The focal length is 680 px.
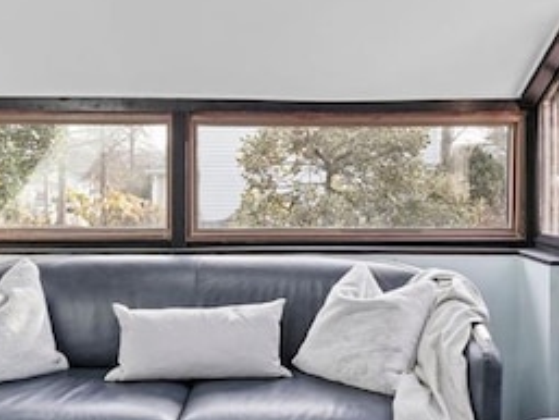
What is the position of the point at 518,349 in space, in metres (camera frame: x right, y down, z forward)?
(1.14, 0.66, 3.34)

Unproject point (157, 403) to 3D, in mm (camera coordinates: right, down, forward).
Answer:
(-439, 683, 2425)

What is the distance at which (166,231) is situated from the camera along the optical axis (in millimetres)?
3454

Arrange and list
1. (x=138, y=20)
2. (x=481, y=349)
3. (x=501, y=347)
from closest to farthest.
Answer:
(x=481, y=349), (x=138, y=20), (x=501, y=347)

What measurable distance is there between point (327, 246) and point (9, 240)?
63.1 inches

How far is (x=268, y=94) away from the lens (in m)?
3.33

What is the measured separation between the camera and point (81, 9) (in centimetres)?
278

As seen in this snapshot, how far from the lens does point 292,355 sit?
293 cm

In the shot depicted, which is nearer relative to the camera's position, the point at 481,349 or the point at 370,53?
the point at 481,349

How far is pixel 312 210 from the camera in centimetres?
352

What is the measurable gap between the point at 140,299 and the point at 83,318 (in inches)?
10.0

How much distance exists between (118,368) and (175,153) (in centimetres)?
116

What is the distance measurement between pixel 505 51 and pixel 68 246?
231 cm

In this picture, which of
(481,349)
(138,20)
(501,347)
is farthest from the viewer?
(501,347)

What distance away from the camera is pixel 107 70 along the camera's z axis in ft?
10.2

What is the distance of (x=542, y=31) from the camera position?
302 centimetres

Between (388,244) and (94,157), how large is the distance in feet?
5.13

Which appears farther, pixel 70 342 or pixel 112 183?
pixel 112 183

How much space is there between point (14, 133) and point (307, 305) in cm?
172

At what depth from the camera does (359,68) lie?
3.19 metres

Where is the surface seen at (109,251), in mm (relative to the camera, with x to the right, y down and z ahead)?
(-866, 204, 3394)

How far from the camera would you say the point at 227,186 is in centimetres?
348

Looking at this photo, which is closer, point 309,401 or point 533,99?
point 309,401
